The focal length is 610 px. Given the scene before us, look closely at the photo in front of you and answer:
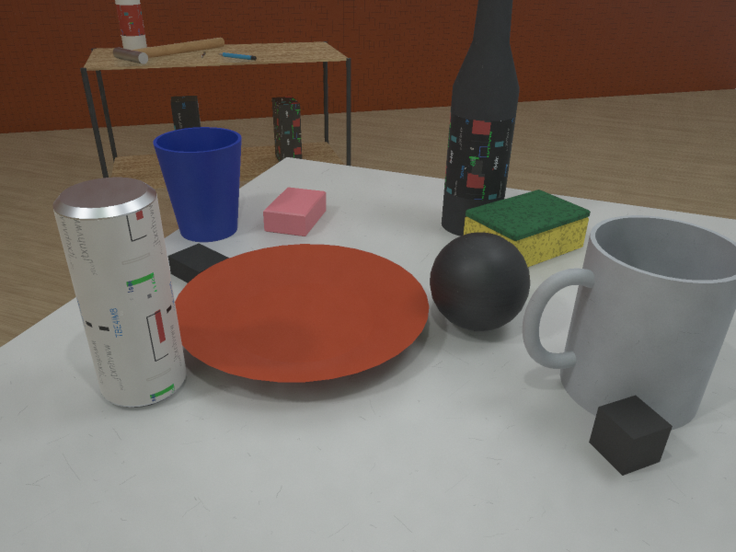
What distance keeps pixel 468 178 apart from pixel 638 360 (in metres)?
0.27

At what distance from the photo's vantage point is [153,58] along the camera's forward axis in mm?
1538

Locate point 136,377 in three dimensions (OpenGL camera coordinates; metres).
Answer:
(-0.138, -0.061, -0.361)

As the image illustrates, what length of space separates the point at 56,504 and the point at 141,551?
59mm

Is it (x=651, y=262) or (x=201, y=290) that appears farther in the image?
(x=201, y=290)

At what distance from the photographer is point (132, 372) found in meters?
0.36

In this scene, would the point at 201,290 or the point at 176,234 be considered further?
the point at 176,234

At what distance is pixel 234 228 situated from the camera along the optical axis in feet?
1.93

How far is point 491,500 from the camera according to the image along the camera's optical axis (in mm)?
320

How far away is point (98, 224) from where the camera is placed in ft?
1.02

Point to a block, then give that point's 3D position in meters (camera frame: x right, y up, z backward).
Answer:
[629, 434], at (0.140, -0.085, -0.325)

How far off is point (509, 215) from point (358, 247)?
142mm

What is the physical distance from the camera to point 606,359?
0.36m

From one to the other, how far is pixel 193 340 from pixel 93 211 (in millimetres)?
127

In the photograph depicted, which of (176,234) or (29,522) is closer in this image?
(29,522)

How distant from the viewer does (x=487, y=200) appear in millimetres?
575

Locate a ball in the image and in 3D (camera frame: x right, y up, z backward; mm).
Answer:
(479, 281), at (76, -4, -411)

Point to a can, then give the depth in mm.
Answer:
(122, 288), 331 mm

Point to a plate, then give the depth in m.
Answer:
(301, 313), 0.465 m

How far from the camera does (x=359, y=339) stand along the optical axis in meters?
0.44

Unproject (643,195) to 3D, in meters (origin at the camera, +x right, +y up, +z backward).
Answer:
(1.107, 0.324, -2.436)
